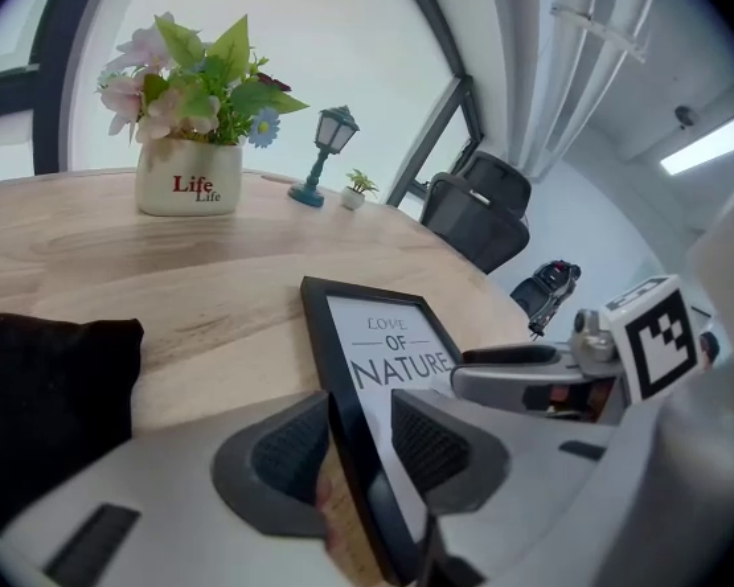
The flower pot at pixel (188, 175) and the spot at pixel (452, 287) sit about 45 cm from each other.
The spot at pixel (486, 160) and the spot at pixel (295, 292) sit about 90 cm from each other.
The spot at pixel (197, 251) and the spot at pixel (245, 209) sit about 12 cm from each other.
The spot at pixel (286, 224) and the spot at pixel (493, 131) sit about 217 cm from each other.
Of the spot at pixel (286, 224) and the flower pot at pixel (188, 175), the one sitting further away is the spot at pixel (286, 224).
